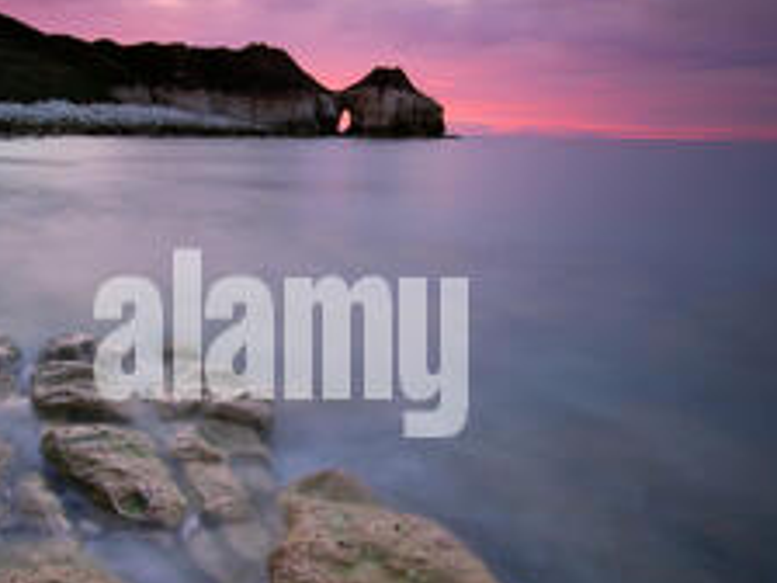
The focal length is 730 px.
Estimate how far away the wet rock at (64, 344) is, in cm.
495.7
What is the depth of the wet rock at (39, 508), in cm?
303.5
